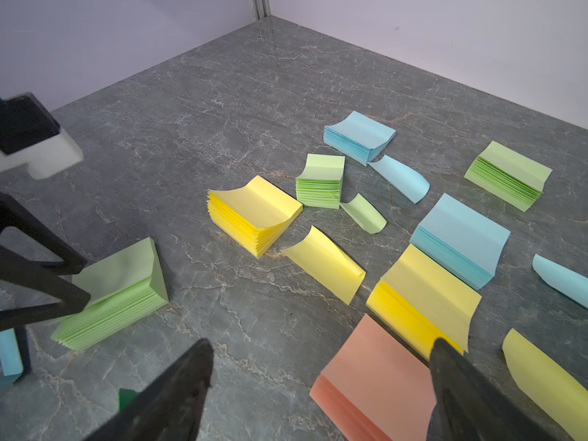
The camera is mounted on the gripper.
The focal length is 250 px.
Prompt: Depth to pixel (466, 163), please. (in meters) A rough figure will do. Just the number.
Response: 0.32

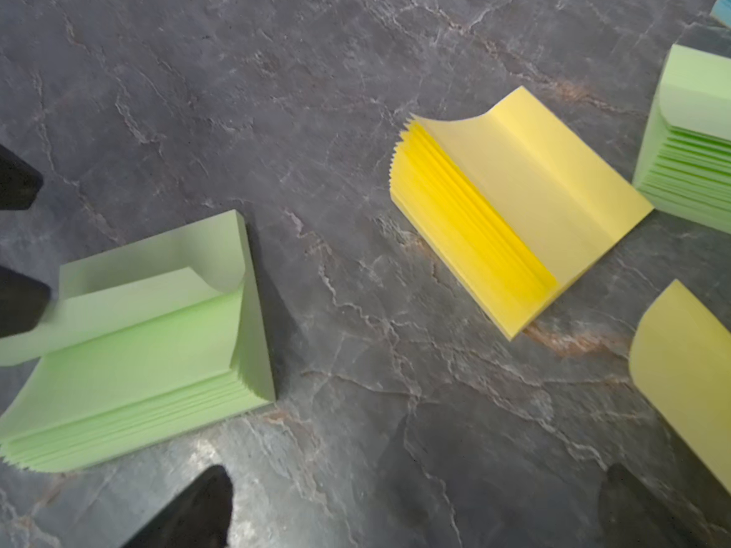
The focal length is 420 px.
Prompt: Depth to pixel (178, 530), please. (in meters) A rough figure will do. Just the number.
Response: 0.08

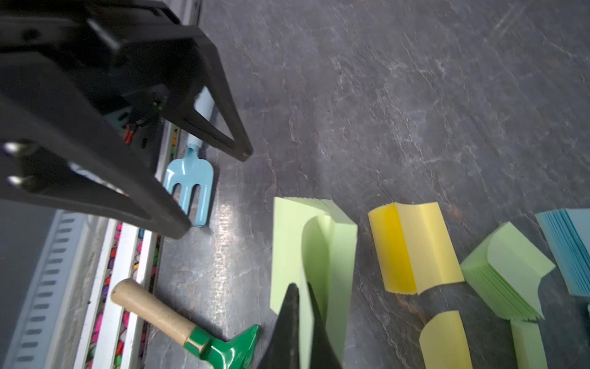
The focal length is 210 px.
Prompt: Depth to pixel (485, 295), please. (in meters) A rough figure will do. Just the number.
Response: 0.20

